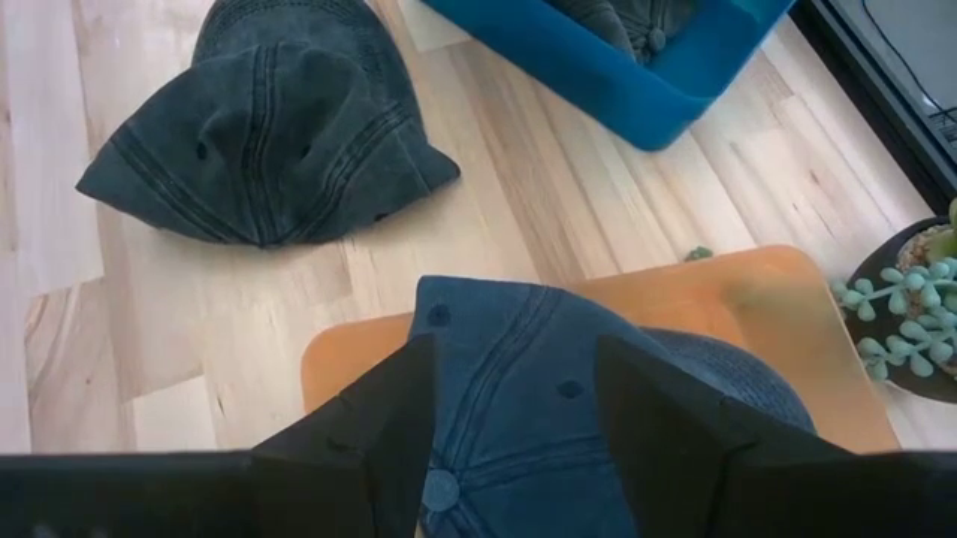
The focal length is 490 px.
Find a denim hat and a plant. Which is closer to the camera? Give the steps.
Denim hat: at (533, 431), depth ≈ 19.8 cm
Plant: at (918, 292), depth ≈ 23.1 cm
Compare the depths: 19.8 < 23.1
Answer: denim hat
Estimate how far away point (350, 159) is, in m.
0.272
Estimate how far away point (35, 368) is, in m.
0.269
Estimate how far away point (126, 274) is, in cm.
28.9
